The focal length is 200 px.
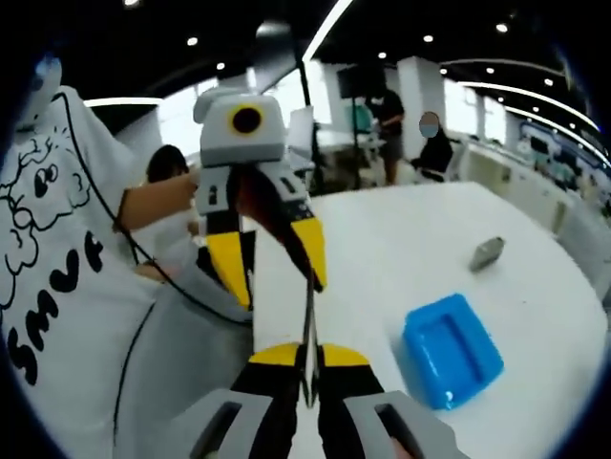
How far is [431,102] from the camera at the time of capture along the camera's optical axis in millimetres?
2390

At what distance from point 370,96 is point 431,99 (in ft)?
7.454

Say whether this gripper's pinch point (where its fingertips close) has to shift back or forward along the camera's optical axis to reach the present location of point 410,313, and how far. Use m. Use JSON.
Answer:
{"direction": "forward", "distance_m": 0.142}

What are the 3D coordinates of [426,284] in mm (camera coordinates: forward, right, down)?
(368, 249, 87)

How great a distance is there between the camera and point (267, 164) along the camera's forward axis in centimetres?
17.2

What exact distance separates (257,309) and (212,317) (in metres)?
0.097

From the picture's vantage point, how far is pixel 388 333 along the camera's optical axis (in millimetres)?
300

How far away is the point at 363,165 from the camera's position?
80.77 inches

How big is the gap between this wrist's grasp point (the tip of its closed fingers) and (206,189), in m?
0.133

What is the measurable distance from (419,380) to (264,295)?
13.19 inches

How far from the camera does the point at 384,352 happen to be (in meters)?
0.273

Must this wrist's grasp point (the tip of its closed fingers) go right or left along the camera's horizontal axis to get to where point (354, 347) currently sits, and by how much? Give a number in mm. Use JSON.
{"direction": "right", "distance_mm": 71}

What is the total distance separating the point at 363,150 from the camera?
6.346ft

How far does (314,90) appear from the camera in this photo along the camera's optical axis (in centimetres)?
239.3

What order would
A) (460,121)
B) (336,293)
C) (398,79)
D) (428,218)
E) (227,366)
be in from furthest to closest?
1. (460,121)
2. (398,79)
3. (428,218)
4. (336,293)
5. (227,366)

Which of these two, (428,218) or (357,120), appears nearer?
(428,218)

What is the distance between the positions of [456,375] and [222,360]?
0.382 metres

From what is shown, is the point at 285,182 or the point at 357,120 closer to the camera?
the point at 285,182

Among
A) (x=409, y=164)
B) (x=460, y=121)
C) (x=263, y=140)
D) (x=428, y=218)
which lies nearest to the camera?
(x=263, y=140)

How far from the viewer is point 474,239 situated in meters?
0.452

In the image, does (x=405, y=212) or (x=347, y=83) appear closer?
(x=405, y=212)

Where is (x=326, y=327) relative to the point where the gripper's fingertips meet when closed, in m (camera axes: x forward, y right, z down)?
(0.204, 0.027, 0.085)

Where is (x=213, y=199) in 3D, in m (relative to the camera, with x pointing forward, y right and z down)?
(0.140, -0.072, -0.033)

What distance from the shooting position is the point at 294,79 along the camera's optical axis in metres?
2.339

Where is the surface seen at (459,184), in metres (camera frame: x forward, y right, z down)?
(0.796, 0.784, -0.304)

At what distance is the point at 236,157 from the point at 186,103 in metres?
3.708

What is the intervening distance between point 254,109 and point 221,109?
27 mm
